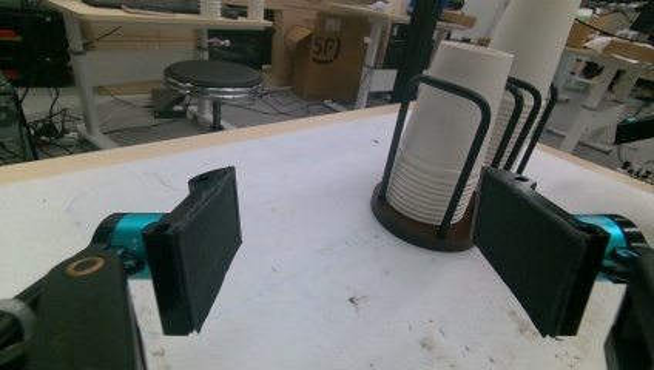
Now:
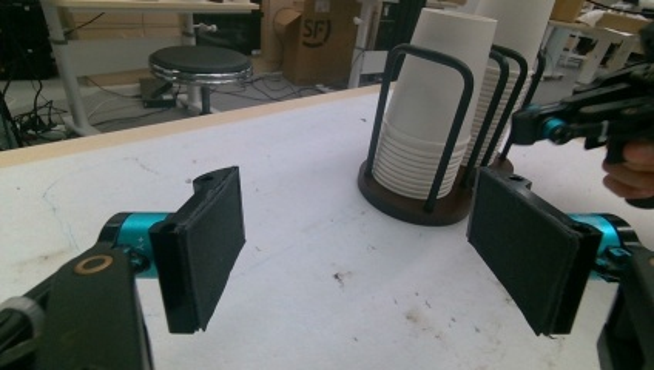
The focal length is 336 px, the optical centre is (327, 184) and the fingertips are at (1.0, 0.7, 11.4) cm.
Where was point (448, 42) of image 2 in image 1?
[465, 75]
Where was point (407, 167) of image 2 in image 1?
[421, 192]
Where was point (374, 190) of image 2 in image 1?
[387, 214]
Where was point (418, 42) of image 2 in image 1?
[435, 73]
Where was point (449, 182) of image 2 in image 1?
[462, 208]
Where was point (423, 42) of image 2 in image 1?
[440, 73]
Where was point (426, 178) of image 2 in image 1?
[440, 204]
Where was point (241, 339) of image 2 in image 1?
[259, 362]
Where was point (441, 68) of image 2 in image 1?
[458, 99]
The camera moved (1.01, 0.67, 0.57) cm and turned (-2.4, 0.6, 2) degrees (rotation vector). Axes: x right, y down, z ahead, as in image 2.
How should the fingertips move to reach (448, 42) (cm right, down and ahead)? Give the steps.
Same point in image 1: (465, 75)
Lens distortion: small
Corrected for the turn = (465, 75) rotated by (2.4, -0.6, -2) degrees = (459, 55)
Parallax in y = 55 - 42 = 13 px
Pixels from centre = 55 - 184 = -129 px
Depth = (focal length × move down - pixels from centre × move ahead) / parallax = (336 × 0.67 - (-129) × 0.57) / 13 = (225.12 - (-73.53)) / 13 = 298.65 / 13 = 23.0 cm
Right of the camera ≈ 8.4 cm
Down from the camera ≈ -9.8 cm
Offset = (right, down, depth) - fingertips = (8.4, -9.8, 23.0) - (1.0, 0.7, 11.4) = (7.4, -10.5, 11.6) cm
Between the fingers? no
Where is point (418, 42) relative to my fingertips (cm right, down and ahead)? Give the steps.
Same point in image 1: (435, 73)
Lens distortion: small
Corrected for the turn = (435, 73) rotated by (2.4, -0.6, -2) degrees = (429, 54)
Parallax in y = 54 - 42 = 12 px
Pixels from centre = 54 - 184 = -130 px
Depth = (focal length × move down - pixels from centre × move ahead) / parallax = (336 × 0.67 - (-130) × 0.57) / 12 = (225.12 - (-74.1)) / 12 = 299.22 / 12 = 24.9 cm
Right of the camera = (x - centre x) × depth / focal length = (418 - 327) × 24.9 / 336 = 6.7 cm
Down from the camera = (y - centre y) × depth / focal length = (42 - 184) × 24.9 / 336 = -10.5 cm
Offset = (right, down, depth) - fingertips = (6.7, -10.5, 24.9) - (1.0, 0.7, 11.4) = (5.7, -11.2, 13.5) cm
Between the fingers? no
